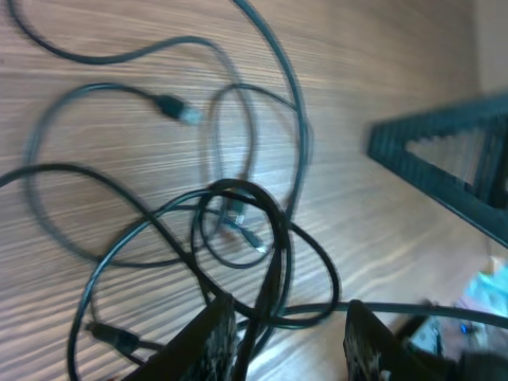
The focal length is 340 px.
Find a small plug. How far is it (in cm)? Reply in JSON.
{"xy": [173, 106], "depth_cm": 25.0}
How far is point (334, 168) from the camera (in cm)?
39.6
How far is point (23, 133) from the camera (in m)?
0.189
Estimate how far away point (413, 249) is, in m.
0.545
